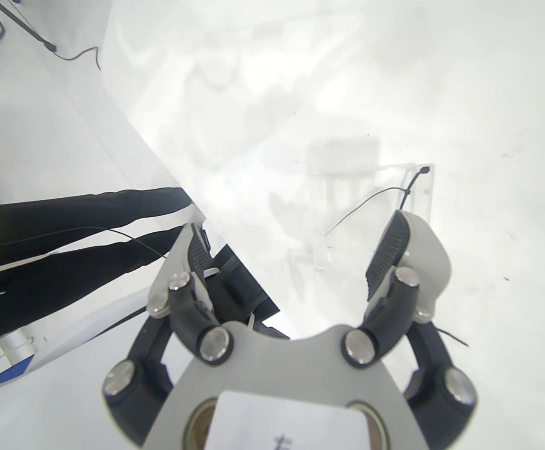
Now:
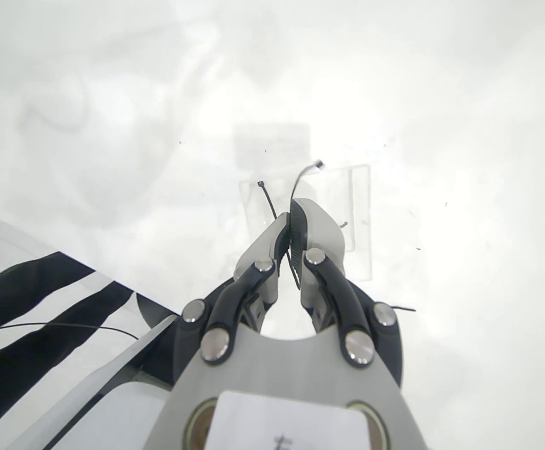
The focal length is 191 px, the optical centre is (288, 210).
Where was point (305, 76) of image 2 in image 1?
[434, 71]
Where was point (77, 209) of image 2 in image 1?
[200, 150]
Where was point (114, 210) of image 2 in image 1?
[224, 158]
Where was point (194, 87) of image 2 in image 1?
[324, 69]
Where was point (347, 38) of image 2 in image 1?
[494, 40]
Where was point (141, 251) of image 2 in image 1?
[230, 196]
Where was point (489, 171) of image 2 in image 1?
out of view
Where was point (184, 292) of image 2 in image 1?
[249, 242]
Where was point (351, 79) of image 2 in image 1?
[486, 81]
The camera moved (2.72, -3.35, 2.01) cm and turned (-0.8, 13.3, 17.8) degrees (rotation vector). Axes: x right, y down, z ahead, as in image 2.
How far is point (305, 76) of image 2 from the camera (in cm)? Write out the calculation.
Same point in image 1: (434, 71)
Lens distortion: small
Corrected for the turn = (434, 71) rotated by (0.8, -13.3, -17.8) degrees = (333, 54)
Parallax in x = 333 − 305 = 28 px
Pixels from centre = 333 − 288 = 45 px
Depth = (focal length × move right − pixels from centre × move ahead) / parallax = (191 × 2.72 − 45 × 2.01) / 28 = (519.52 − 90.45) / 28 = 429.07 / 28 = 15.3 cm
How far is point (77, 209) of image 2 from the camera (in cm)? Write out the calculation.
Same point in image 1: (200, 150)
Lens distortion: small
Corrected for the turn = (200, 150) rotated by (0.8, -13.3, -17.8) degrees = (120, 179)
Parallax in x = 120 − 77 = 43 px
Pixels from centre = 120 − 288 = -168 px
Depth = (focal length × move right − pixels from centre × move ahead) / parallax = (191 × 2.72 − (-168) × 2.01) / 43 = (519.52 − (-337.68)) / 43 = 857.2 / 43 = 19.9 cm
